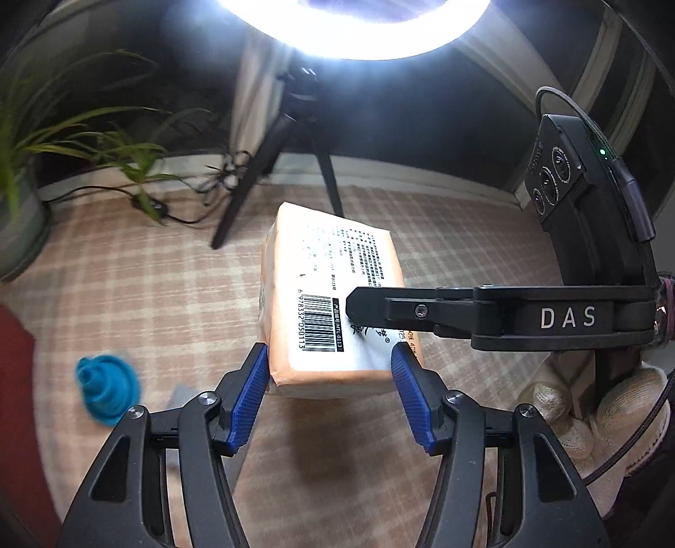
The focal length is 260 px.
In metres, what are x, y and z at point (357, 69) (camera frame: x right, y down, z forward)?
(0.037, -0.316, 0.294)

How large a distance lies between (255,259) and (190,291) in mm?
79

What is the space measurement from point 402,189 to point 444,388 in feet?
1.482

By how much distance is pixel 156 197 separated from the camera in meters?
0.283

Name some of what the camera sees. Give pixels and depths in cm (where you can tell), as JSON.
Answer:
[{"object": "black tripod", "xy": [275, 143], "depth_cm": 21.9}, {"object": "orange tissue pack", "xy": [337, 295], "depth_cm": 13.3}, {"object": "blue silicone funnel", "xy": [108, 386]}]

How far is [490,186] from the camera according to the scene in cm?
64.6

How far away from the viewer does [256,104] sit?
0.264 m

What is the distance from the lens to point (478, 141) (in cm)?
48.6

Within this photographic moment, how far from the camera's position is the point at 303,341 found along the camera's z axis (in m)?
0.115

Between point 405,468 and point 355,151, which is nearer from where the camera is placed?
point 405,468

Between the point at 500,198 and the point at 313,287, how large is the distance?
805 millimetres

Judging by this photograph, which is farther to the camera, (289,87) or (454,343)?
(454,343)

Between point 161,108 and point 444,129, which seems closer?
point 161,108

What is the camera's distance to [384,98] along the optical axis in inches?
13.77

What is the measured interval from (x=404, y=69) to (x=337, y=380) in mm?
450

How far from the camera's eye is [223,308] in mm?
226

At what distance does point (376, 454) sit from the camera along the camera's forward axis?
0.181m

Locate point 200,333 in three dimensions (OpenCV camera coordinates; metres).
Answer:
(-0.116, 0.047, 0.205)
